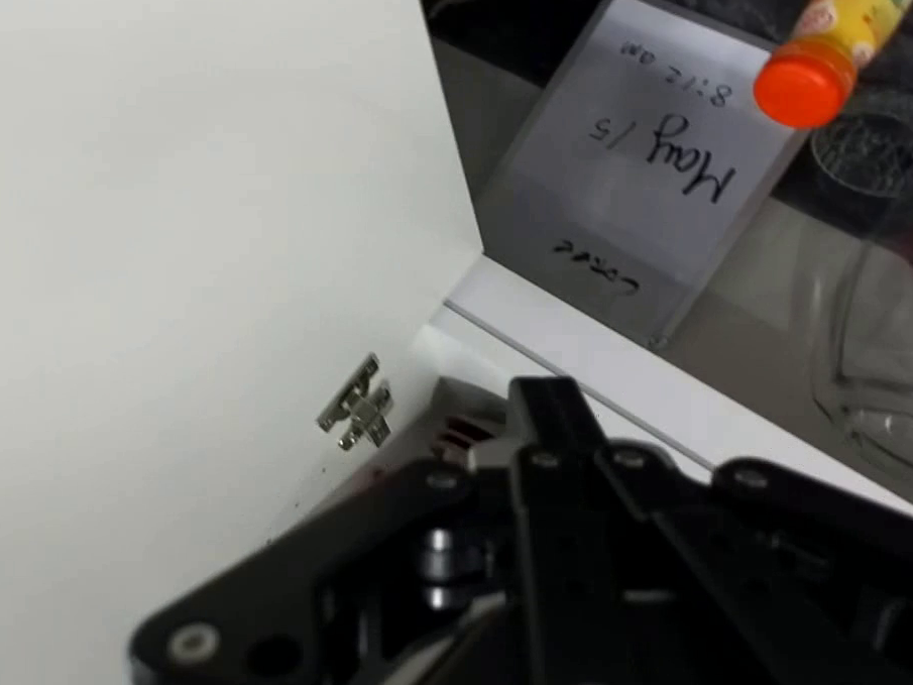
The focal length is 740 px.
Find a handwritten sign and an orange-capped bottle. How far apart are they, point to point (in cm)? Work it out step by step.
Handwritten sign: at (653, 160), depth ~ 83.3 cm
Orange-capped bottle: at (835, 46), depth ~ 58.4 cm
Offset in the image plane ~ 6.7 cm
Depth offset = 83.3 - 58.4 = 24.9 cm
Distance = sqrt(offset in the image plane**2 + depth offset**2) = sqrt(6.7**2 + 24.9**2) = 25.8 cm
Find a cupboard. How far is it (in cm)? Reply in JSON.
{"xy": [623, 372], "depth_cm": 50.1}
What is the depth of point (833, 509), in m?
0.111
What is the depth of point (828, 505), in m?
0.112
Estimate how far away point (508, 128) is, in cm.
93.7
